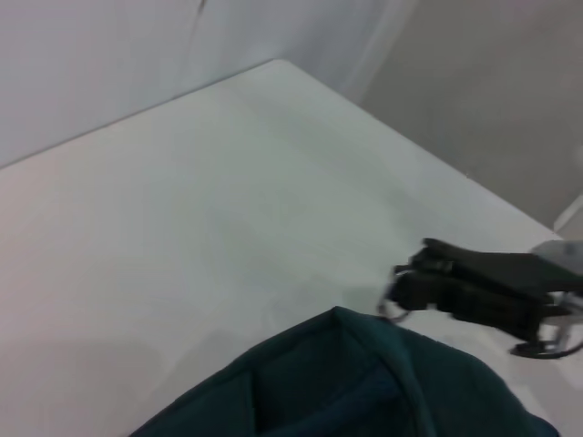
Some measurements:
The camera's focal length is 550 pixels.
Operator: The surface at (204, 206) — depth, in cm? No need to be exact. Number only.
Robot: 51
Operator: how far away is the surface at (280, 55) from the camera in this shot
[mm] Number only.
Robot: 798
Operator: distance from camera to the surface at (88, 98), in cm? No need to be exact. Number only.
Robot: 47
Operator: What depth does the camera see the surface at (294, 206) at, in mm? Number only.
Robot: 570
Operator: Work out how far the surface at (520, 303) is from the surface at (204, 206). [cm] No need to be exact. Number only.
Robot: 28
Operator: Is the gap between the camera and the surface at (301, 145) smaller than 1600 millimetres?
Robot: Yes
